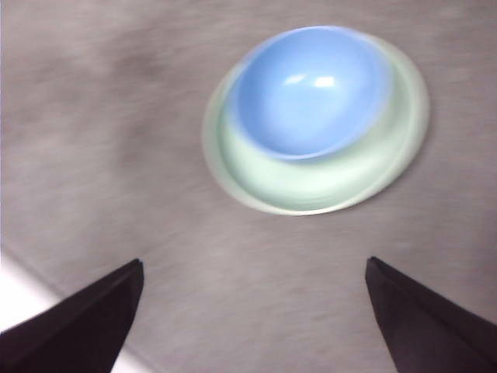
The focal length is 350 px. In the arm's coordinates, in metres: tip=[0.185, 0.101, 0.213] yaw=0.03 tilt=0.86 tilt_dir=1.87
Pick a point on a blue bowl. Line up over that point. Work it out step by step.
Blue bowl: at (311, 88)
Spot straight below the gripper: (321, 318)
Offset right in the picture ≈ 0.008 m, after correcting for the viewing angle (in raw pixels, the point is left of the landing spot)
Offset up in the picture ≈ 0.227 m
Picture right, in the arm's axes = (cos(yaw), sin(yaw)) = (cos(0.03), sin(0.03)) = (1.000, 0.030)
Picture up, in the arm's axes = (-sin(yaw), cos(yaw)) = (-0.030, 1.000)
Move = offset right × picture right + offset up × picture up = 0.008 × (1.000, 0.030) + 0.227 × (-0.030, 1.000) = (0.001, 0.227) m
New position = tip + move = (0.185, 0.101) + (0.001, 0.227) = (0.186, 0.328) m
Distance to move = √(0.001² + 0.227²) = 0.227 m
Lined up before moving (within 0.02 m)? 0.227 ≥ 0.02, so no
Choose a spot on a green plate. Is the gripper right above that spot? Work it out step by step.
Green plate: at (311, 190)
Spot straight below the gripper: (321, 318)
Offset right in the picture ≈ 0.000 m
Offset up in the picture ≈ 0.112 m
Picture right, in the arm's axes = (cos(yaw), sin(yaw)) = (cos(0.03), sin(0.03)) = (1.000, 0.030)
Picture up, in the arm's axes = (-sin(yaw), cos(yaw)) = (-0.030, 1.000)
Move = offset right × picture right + offset up × picture up = 0.000 × (1.000, 0.030) + 0.112 × (-0.030, 1.000) = (-0.003, 0.112) m
New position = tip + move = (0.185, 0.101) + (-0.003, 0.112) = (0.182, 0.213) m
Distance to move = √((-0.003)² + 0.112²) = 0.112 m
Lined up (within 0.02 m)? 0.112 ≥ 0.02, so no
